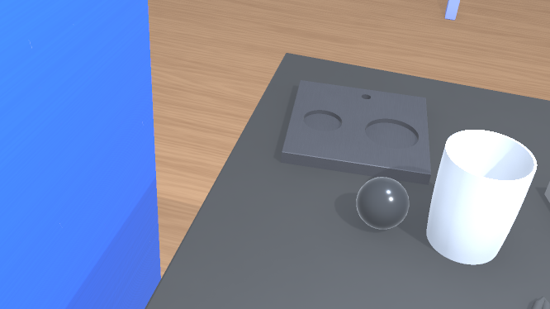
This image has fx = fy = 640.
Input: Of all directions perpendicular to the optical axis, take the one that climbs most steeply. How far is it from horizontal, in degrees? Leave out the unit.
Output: 54
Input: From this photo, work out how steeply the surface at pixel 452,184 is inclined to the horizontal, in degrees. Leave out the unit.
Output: 89
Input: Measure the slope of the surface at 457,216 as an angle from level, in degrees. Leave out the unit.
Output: 88
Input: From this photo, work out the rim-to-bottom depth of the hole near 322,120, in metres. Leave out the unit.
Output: 0.004
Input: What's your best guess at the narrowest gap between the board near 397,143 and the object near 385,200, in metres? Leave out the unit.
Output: 0.040
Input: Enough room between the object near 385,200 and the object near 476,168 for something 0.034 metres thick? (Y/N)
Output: N
